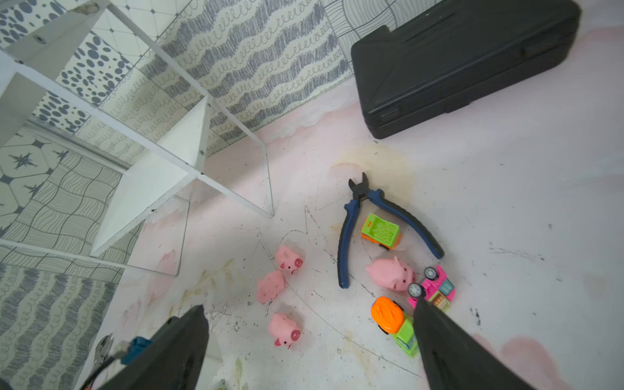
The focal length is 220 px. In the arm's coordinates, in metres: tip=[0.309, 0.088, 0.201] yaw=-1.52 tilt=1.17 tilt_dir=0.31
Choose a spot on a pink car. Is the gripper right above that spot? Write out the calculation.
Pink car: at (436, 286)
Spot straight below the gripper: (399, 340)
Gap right in the picture ≈ 0.045 m
Gap up in the picture ≈ 0.040 m
Picture right, in the arm's axes = (cos(yaw), sin(yaw)) = (cos(-1.52), sin(-1.52)) = (0.051, -0.999)
Picture up, in the arm's axes = (-sin(yaw), cos(yaw)) = (0.999, 0.051)
Move = gap right · picture right + gap up · picture up = 0.045 · (0.051, -0.999) + 0.040 · (0.999, 0.051) = (0.042, -0.043) m
Target = tip + move = (0.309, 0.088) + (0.042, -0.043) = (0.351, 0.045) m
Distance to move = √(0.042² + (-0.043)²) = 0.060 m
Lined up (within 0.02 m)? 0.060 ≥ 0.02, so no
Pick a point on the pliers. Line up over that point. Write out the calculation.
Pliers: at (362, 192)
Spot straight below the gripper: (399, 340)
Gap right in the picture ≈ -0.012 m
Gap up in the picture ≈ 0.166 m
Picture right, in the arm's axes = (cos(yaw), sin(yaw)) = (cos(-1.52), sin(-1.52)) = (0.051, -0.999)
Picture up, in the arm's axes = (-sin(yaw), cos(yaw)) = (0.999, 0.051)
Move = gap right · picture right + gap up · picture up = -0.012 · (0.051, -0.999) + 0.166 · (0.999, 0.051) = (0.165, 0.020) m
Target = tip + move = (0.309, 0.088) + (0.165, 0.020) = (0.474, 0.108) m
Distance to move = √(0.165² + 0.020²) = 0.166 m
Lined up to begin with (within 0.02 m)? 0.166 ≥ 0.02, so no
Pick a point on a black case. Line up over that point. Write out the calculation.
Black case: at (471, 46)
Spot straight below the gripper: (399, 340)
Gap right in the picture ≈ 0.161 m
Gap up in the picture ≈ 0.273 m
Picture right, in the arm's axes = (cos(yaw), sin(yaw)) = (cos(-1.52), sin(-1.52)) = (0.051, -0.999)
Picture up, in the arm's axes = (-sin(yaw), cos(yaw)) = (0.999, 0.051)
Move = gap right · picture right + gap up · picture up = 0.161 · (0.051, -0.999) + 0.273 · (0.999, 0.051) = (0.281, -0.147) m
Target = tip + move = (0.309, 0.088) + (0.281, -0.147) = (0.590, -0.059) m
Distance to move = √(0.281² + (-0.147)²) = 0.317 m
Lined up to begin with (within 0.02 m)? 0.317 ≥ 0.02, so no
